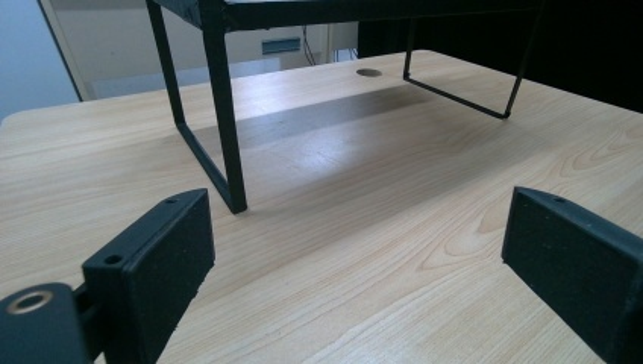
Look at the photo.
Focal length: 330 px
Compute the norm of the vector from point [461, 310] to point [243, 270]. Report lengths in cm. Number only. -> 14.4
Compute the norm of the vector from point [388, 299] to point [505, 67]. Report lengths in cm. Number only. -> 102.5
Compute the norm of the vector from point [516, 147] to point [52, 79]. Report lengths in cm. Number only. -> 157.2
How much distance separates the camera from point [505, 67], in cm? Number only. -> 98.7
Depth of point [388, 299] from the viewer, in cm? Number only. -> 20.9
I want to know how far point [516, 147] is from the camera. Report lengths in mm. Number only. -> 388
